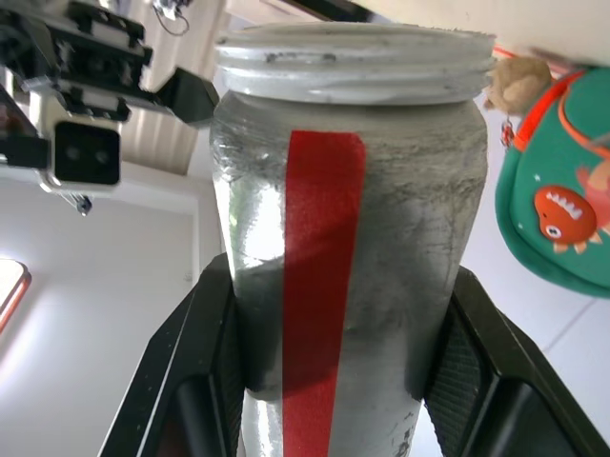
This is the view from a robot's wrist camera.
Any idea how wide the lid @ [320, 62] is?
12 millimetres.
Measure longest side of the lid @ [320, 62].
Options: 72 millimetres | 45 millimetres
45 millimetres
